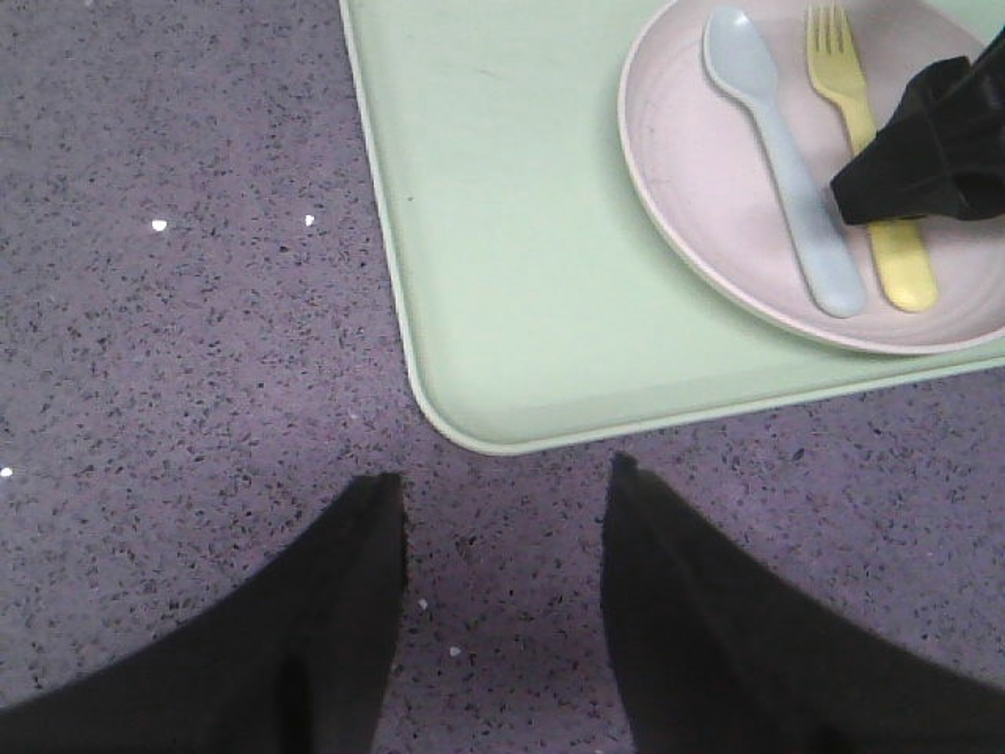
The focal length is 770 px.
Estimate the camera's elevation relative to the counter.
26.9 cm.
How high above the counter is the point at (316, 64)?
0.0 cm.
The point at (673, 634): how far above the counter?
18.1 cm.
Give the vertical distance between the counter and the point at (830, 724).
20.7 cm.
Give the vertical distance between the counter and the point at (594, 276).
0.0 cm.
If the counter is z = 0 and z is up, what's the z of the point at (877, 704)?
20.6 cm.
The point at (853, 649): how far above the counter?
19.8 cm.
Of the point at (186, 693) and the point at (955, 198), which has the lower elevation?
The point at (955, 198).
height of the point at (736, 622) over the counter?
19.3 cm.
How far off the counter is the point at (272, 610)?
18.6 cm.
